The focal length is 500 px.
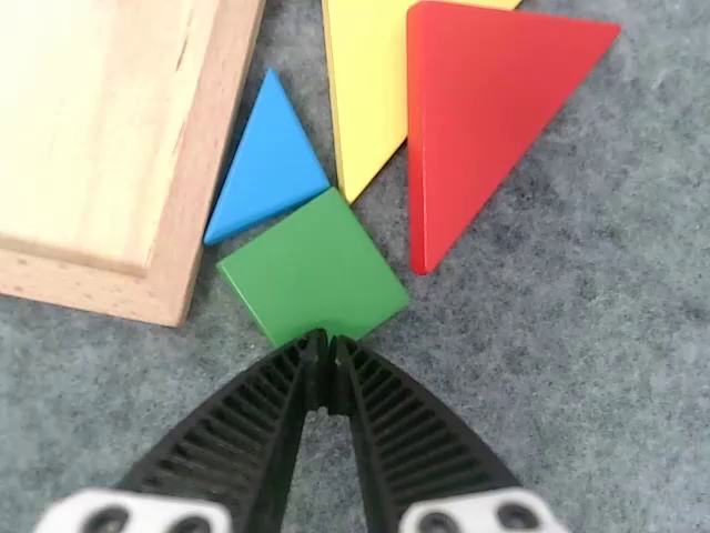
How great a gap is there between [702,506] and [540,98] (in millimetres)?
136

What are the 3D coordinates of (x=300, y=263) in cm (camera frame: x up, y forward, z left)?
(-0.1, 12.5, 1.2)

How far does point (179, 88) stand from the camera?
12.9 centimetres

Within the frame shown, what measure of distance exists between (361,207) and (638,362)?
9.7 centimetres

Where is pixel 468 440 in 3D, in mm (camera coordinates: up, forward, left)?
(-32, 89, -21)

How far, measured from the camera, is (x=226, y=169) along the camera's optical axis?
0.434ft

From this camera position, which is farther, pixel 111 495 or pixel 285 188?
pixel 285 188

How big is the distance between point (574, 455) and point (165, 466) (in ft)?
0.386

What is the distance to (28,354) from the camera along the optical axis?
0.122m

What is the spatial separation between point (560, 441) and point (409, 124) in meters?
0.101

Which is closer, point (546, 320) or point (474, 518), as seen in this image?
point (474, 518)

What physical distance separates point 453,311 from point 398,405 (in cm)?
5.0

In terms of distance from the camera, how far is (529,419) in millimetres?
146

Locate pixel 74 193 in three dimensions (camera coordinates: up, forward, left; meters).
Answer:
(0.016, 0.123, 0.067)

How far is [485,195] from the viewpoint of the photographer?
5.24 inches

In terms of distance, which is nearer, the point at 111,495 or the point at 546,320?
the point at 111,495

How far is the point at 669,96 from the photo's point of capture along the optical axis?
0.523 ft

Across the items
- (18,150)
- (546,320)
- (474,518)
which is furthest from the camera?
(546,320)

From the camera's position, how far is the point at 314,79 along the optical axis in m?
0.138

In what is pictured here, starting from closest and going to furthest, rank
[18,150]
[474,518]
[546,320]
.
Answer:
[474,518]
[18,150]
[546,320]

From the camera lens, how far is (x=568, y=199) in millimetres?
151

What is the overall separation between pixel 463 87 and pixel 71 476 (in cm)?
13.9

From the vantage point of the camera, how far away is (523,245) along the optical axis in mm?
148
